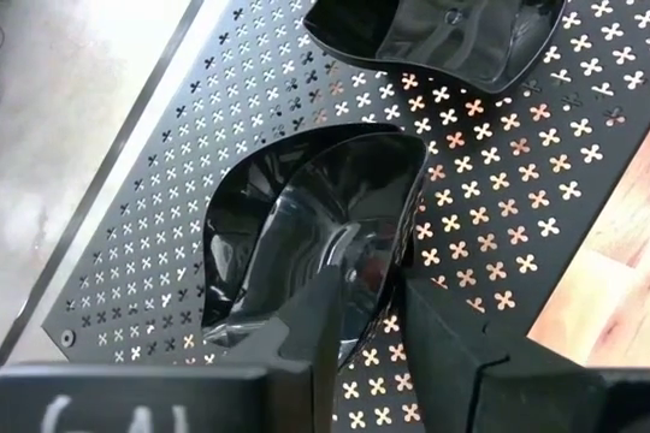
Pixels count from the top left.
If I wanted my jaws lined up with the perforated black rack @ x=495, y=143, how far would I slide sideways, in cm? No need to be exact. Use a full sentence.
To line the gripper up with the perforated black rack @ x=495, y=143, it needs to move 5 centimetres right.
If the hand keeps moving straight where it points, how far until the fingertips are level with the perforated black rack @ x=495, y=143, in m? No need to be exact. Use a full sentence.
Projected onto the approach axis, the distance from the fingertips to the perforated black rack @ x=495, y=143 comes to 0.07 metres.
